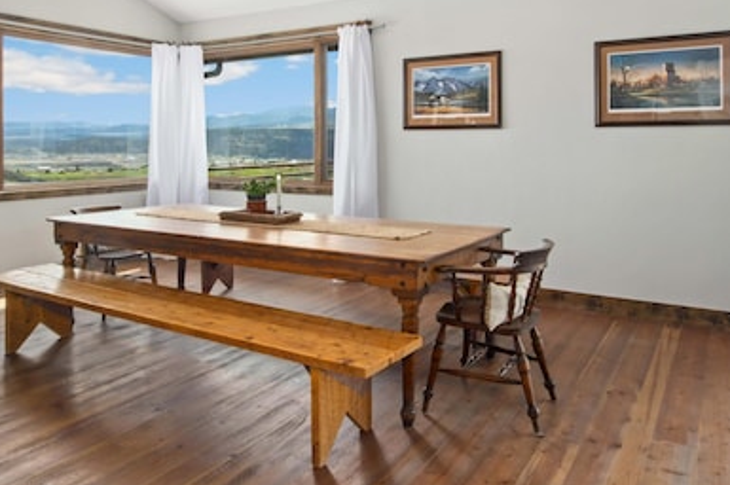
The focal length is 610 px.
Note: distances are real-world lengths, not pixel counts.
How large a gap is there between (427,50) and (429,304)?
2160mm

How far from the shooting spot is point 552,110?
4.59 m

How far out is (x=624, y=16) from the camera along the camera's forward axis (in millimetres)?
4230

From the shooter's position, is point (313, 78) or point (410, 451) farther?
point (313, 78)

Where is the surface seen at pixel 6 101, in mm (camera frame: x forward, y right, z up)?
(5269, -3169, 1255)

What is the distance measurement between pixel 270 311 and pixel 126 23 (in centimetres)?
448

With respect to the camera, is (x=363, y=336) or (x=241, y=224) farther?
(x=241, y=224)

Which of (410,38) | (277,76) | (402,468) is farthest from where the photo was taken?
(277,76)

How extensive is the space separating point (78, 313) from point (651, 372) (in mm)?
3792

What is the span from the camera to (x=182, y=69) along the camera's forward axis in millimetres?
6489

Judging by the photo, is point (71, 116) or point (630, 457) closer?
point (630, 457)

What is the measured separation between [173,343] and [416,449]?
1889 mm

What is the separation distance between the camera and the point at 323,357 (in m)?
2.31

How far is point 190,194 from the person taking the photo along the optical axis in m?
6.60

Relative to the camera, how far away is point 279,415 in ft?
9.30

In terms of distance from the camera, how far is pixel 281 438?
2622mm

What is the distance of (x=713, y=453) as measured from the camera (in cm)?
249

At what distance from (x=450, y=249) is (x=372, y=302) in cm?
201

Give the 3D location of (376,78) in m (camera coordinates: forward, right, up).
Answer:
(5.43, 0.10, 1.50)

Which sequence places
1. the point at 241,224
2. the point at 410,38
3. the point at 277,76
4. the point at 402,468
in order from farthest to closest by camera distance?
the point at 277,76 > the point at 410,38 > the point at 241,224 > the point at 402,468

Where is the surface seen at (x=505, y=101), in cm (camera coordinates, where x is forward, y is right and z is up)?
(479, 112, 114)

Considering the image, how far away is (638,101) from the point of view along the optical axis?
4.25 m

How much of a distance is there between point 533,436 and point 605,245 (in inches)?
90.7
